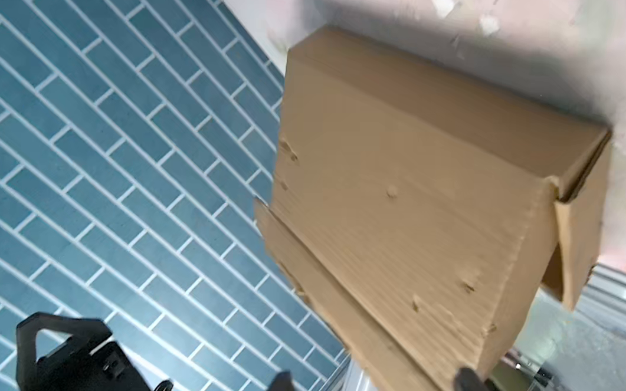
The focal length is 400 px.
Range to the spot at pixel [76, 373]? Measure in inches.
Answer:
14.6
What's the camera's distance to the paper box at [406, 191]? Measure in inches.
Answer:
9.7
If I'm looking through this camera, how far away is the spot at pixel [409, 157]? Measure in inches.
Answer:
9.4
